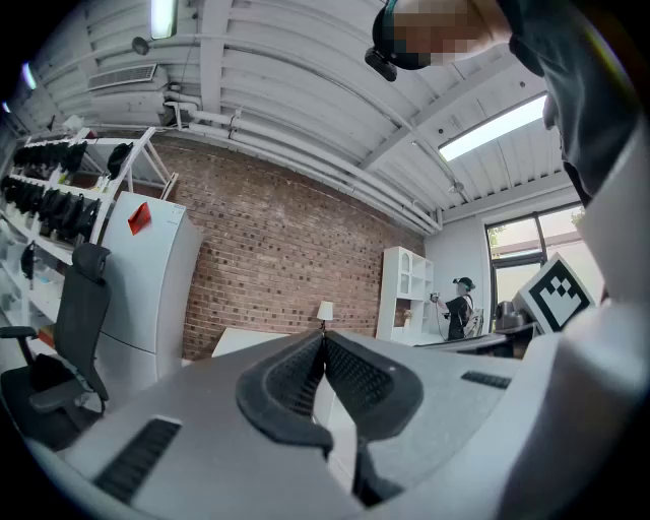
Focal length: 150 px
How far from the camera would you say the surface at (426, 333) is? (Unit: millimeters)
The surface at (426, 333) sits about 2011 mm away.

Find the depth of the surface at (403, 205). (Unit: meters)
That's 2.144 m.

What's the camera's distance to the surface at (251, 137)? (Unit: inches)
The depth is 47.3 in.

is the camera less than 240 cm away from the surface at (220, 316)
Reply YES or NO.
YES

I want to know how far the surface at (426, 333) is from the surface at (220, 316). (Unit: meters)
Around 2.733 m.

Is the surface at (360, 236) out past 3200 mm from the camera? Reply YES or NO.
NO

